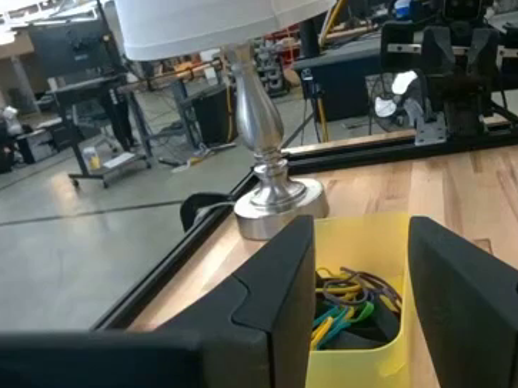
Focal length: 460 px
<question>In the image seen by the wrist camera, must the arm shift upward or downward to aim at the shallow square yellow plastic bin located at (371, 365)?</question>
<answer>down</answer>
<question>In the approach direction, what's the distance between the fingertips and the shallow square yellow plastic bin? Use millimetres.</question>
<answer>91</answer>
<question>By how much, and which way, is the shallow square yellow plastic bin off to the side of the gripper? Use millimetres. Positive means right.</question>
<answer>+16</answer>
